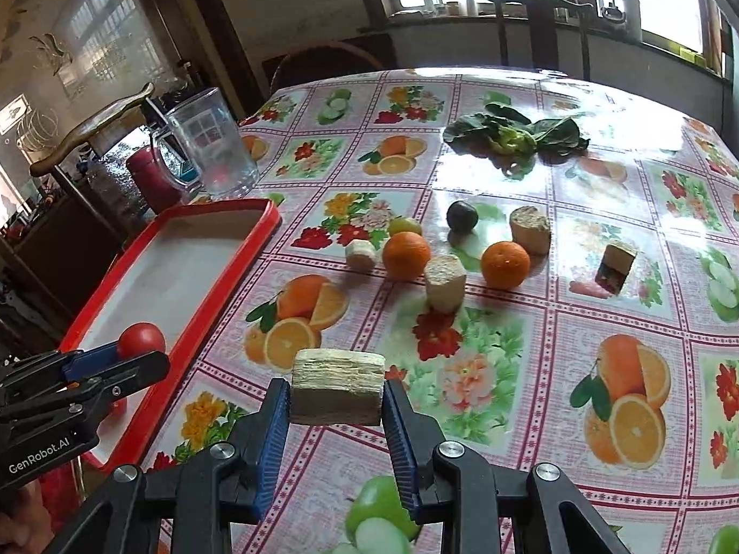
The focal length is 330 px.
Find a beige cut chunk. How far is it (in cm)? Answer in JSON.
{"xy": [335, 384], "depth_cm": 10.9}
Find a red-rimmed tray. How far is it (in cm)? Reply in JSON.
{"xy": [183, 268], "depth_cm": 34.7}
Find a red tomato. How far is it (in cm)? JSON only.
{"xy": [141, 339], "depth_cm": 17.1}
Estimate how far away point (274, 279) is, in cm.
29.1
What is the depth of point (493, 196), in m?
0.280
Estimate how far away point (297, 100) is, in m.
0.492
